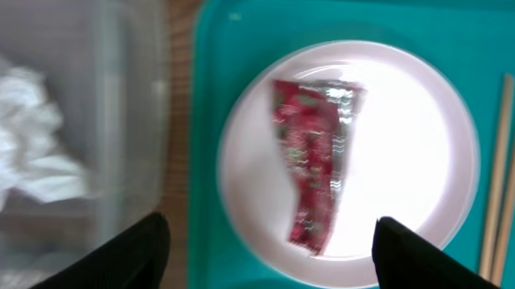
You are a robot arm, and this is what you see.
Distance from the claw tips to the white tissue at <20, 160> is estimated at 19.1 centimetres.
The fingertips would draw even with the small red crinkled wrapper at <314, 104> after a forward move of 12.8 centimetres.
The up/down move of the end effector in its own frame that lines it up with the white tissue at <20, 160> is 3.7 centimetres down.
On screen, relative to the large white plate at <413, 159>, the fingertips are lower.
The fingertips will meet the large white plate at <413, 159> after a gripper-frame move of 11.0 centimetres right, 5.9 centimetres down and 12.9 centimetres forward.
